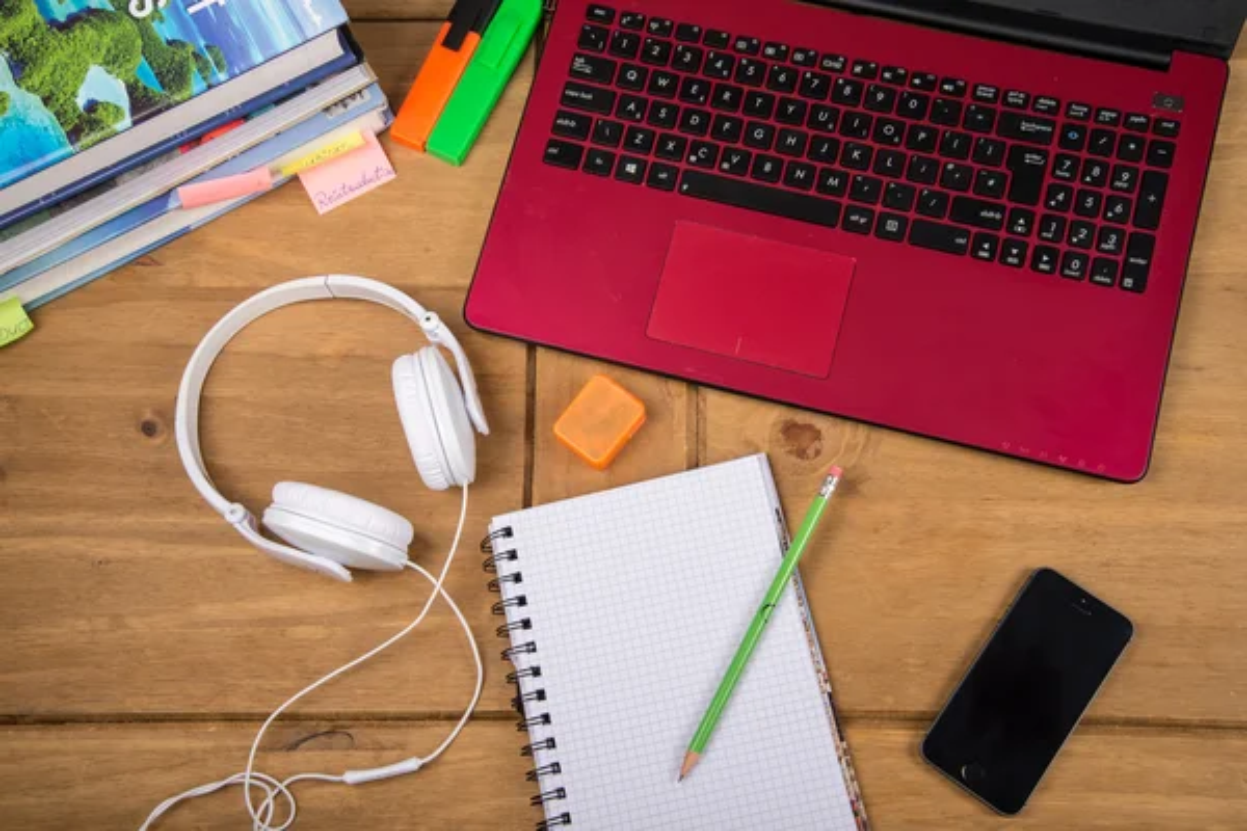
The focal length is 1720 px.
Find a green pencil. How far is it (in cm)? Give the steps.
Location: (757, 622)
Endpoints: (678, 780), (836, 468)
Apparent span = sqrt((836 - 678)^2 + (780 - 468)^2) = 350 px
Actual span: about 18.4 cm
Depth = focal length * actual span / apparent span = 1720 * 18.4 / 350 = 90.4 cm
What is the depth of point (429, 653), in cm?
93.8
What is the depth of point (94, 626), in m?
0.945
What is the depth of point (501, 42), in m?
1.014
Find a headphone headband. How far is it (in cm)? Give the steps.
Location: (258, 312)
Endpoints: (183, 462), (412, 300)
Apparent span = sqrt((412 - 183)^2 + (462 - 300)^2) = 281 px
Actual span: about 15.8 cm
Depth = focal length * actual span / apparent span = 1720 * 15.8 / 281 = 96.7 cm
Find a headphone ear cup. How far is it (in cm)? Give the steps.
Location: (339, 526)
Endpoints: (271, 505), (406, 549)
Apparent span = sqrt((406 - 271)^2 + (549 - 505)^2) = 142 px
Actual span: about 7.4 cm
Depth = focal length * actual span / apparent span = 1720 * 7.4 / 142 = 89.6 cm
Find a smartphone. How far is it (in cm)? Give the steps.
Location: (1027, 690)
Endpoints: (965, 788), (1090, 593)
Apparent span = sqrt((1090 - 965)^2 + (788 - 593)^2) = 232 px
Actual span: about 12.3 cm
Depth = focal length * actual span / apparent span = 1720 * 12.3 / 232 = 91.2 cm
